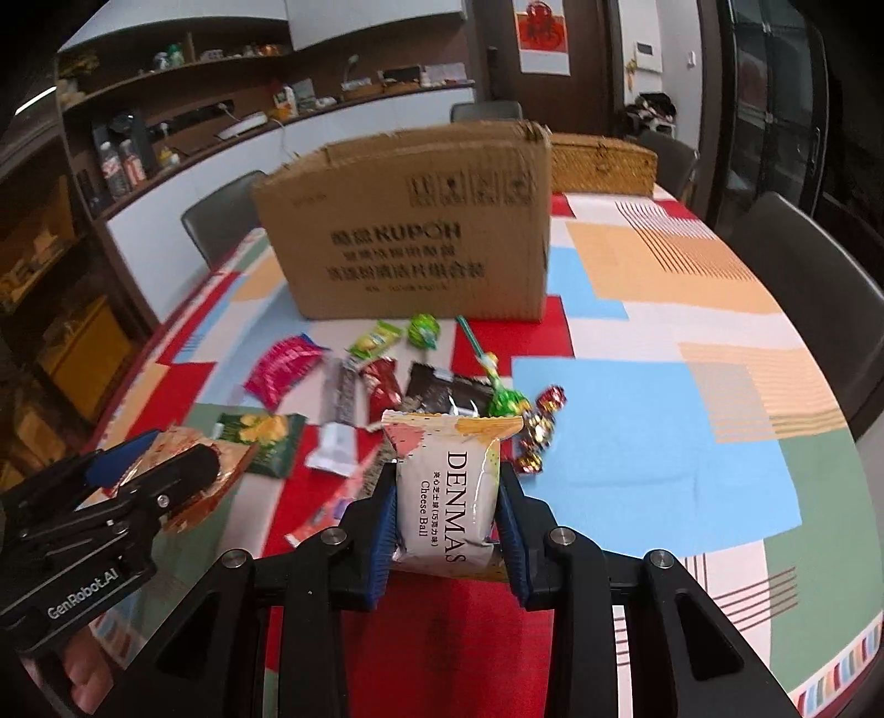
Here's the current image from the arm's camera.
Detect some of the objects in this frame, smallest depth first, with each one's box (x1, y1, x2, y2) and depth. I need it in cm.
gold wrapped candy: [513, 386, 566, 475]; 19.2 cm
green lollipop: [456, 315, 531, 417]; 20.4 cm
black snack packet: [406, 363, 493, 416]; 21.5 cm
cardboard box: [252, 121, 551, 321]; 21.8 cm
dark green snack packet: [213, 413, 306, 478]; 22.2 cm
red wrapped candy: [360, 357, 402, 431]; 23.4 cm
pink candy packet: [244, 334, 328, 413]; 25.1 cm
green wrapped candy: [408, 314, 440, 350]; 26.1 cm
wicker basket: [551, 133, 657, 196]; 46.3 cm
black chair: [635, 130, 699, 199]; 52.4 cm
black chair: [182, 171, 266, 269]; 71.6 cm
black chair: [450, 101, 523, 123]; 131.2 cm

